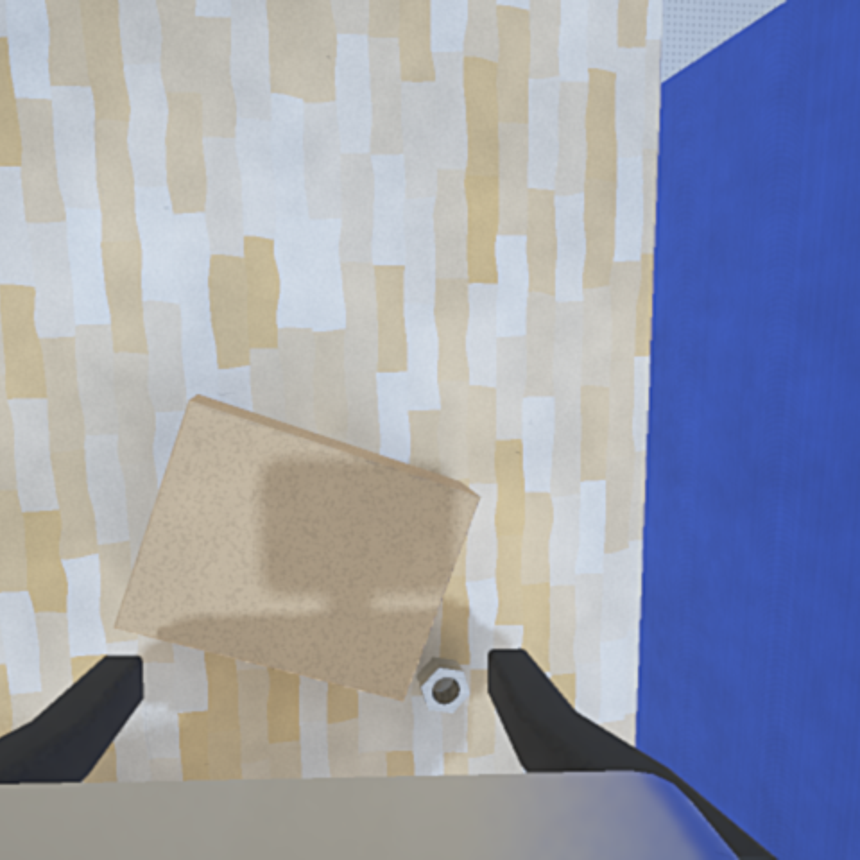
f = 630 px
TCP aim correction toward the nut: 4.4 centimeters to the right, 4.3 centimeters down.
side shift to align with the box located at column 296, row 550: 0.9 centimeters to the left.
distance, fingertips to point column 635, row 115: 20.5 centimeters.
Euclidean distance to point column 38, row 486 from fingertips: 11.5 centimeters.
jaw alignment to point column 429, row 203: 3.3 centimeters to the right, 12.9 centimeters up.
